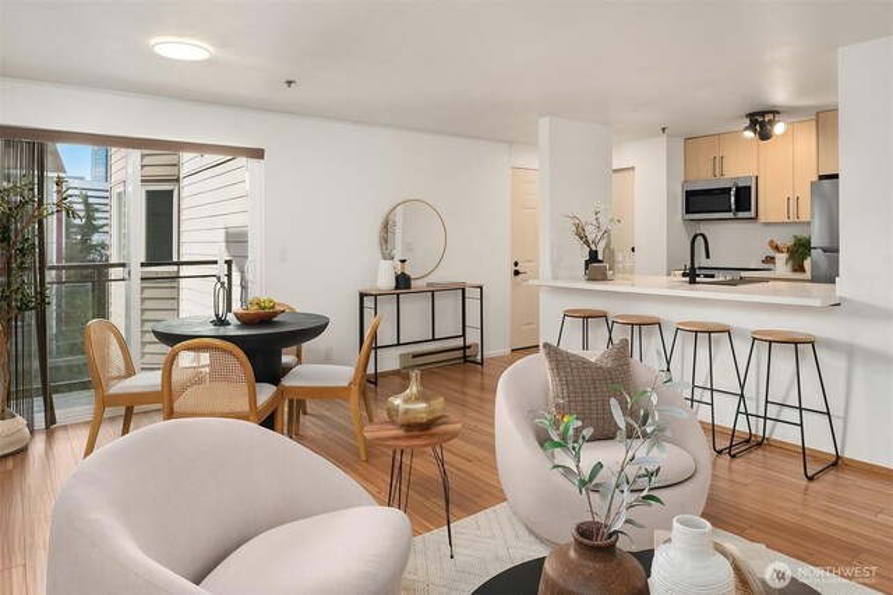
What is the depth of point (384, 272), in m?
5.574
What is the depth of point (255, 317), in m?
3.588
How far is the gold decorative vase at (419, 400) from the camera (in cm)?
227.3
